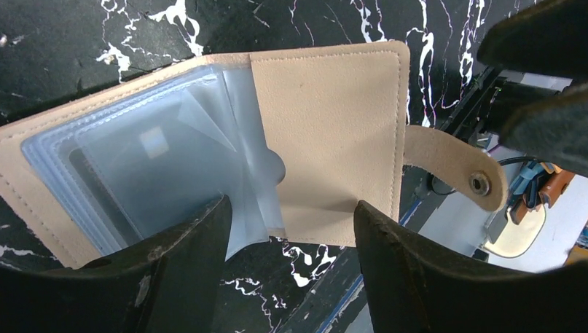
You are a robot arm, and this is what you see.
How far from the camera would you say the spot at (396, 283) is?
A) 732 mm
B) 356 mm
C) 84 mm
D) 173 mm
C)
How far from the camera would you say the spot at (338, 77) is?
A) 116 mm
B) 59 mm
A)
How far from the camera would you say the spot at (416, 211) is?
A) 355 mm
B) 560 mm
A)
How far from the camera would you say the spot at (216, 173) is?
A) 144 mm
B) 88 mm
A)
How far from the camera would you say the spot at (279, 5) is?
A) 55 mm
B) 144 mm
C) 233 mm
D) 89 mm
B)
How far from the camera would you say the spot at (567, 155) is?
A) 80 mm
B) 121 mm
A)
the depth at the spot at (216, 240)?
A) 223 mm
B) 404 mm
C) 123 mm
C)
